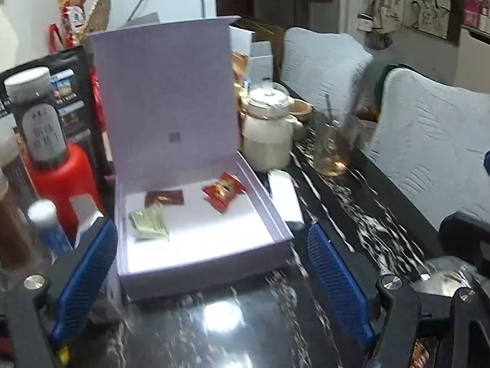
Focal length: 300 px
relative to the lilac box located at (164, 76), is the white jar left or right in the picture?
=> Right
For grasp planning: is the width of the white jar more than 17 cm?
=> No
